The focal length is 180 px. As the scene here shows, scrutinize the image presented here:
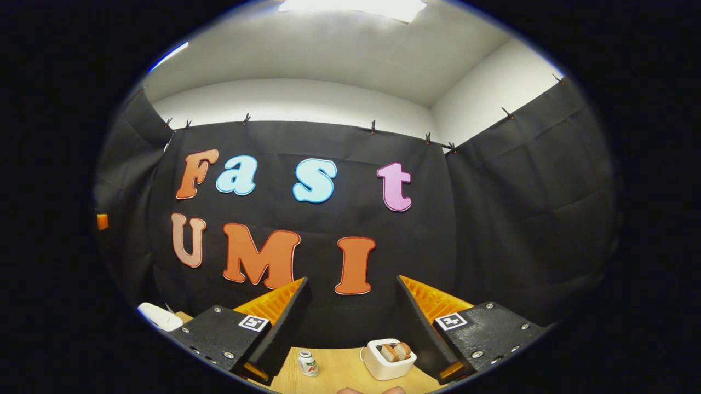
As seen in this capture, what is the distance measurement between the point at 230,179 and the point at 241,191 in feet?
0.35

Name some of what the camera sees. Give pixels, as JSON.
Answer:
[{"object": "rice cooker", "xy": [159, 316]}, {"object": "wooden table", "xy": [339, 372]}, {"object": "small bottle", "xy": [308, 363]}]

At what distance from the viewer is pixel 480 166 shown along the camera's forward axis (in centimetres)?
82.3

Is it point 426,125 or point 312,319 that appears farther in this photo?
point 426,125

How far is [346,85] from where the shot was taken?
1.92 meters

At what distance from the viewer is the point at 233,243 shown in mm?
630

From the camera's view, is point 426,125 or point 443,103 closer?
point 443,103

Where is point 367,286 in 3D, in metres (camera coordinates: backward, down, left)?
(-0.722, 0.449, -0.078)

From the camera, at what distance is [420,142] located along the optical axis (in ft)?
3.47

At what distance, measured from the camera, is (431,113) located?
2.17 m

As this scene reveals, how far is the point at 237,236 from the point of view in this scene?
2.111 feet

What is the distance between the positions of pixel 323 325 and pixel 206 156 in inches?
47.08

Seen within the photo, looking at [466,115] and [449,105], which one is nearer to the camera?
[466,115]

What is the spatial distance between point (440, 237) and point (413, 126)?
1863mm

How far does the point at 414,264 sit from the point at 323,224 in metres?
0.50

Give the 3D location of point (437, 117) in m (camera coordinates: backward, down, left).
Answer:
(-2.011, -1.340, -1.225)

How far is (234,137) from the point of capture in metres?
0.80

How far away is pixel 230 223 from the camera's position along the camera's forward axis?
0.66 meters
